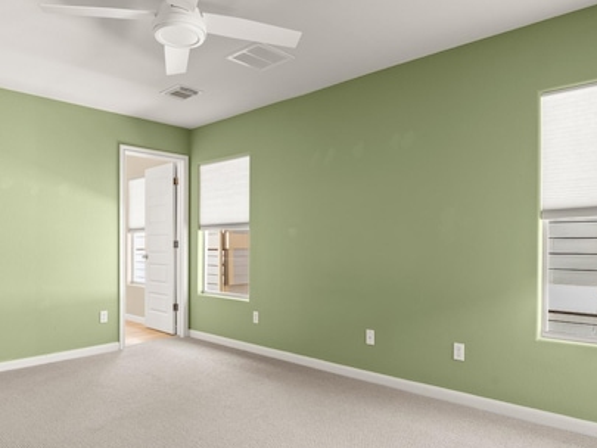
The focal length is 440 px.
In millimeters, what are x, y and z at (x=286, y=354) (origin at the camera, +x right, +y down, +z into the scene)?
(-124, 1344, 4500)

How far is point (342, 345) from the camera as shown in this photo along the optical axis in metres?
4.04

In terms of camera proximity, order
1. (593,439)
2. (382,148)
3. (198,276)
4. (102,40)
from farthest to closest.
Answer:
(198,276) > (382,148) > (102,40) > (593,439)

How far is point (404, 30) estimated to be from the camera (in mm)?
3129

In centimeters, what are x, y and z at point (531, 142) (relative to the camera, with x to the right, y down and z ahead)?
(156, -54, 305)

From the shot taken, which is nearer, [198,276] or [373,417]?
[373,417]

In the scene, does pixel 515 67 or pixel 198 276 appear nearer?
pixel 515 67

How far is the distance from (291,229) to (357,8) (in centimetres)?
227

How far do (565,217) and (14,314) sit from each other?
15.5 feet

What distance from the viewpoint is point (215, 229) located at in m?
5.44

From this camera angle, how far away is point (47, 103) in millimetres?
4439

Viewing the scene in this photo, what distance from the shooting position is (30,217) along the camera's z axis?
14.1 ft

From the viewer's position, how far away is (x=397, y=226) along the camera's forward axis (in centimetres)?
370

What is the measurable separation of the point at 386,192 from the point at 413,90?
2.75 feet

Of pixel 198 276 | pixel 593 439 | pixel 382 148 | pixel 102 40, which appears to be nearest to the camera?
pixel 593 439

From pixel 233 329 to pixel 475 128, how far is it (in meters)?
3.33

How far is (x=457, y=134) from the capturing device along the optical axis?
133 inches

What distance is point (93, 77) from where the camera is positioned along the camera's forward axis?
389cm

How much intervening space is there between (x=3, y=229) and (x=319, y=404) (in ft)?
11.0

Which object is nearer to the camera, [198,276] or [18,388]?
[18,388]

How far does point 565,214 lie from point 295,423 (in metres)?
2.22

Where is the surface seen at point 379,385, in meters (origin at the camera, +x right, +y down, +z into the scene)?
(0.68, 1.37, 3.73)

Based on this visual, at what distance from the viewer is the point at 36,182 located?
171 inches
